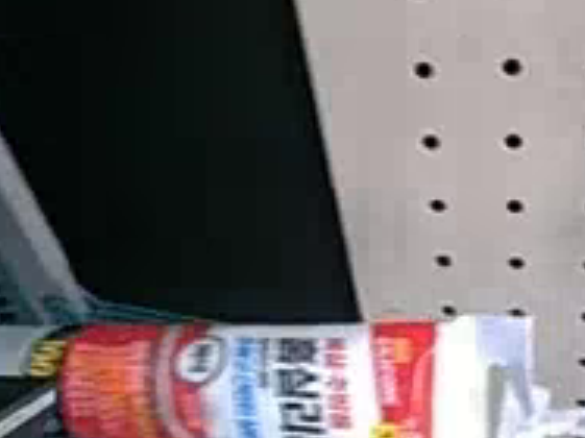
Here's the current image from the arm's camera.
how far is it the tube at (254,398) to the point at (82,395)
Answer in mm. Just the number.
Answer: 56
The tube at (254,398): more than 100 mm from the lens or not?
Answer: yes
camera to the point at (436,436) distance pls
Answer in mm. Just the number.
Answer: 185
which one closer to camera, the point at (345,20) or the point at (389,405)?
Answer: point at (389,405)
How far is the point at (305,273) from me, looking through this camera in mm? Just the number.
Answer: 355
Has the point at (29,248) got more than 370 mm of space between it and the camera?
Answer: no
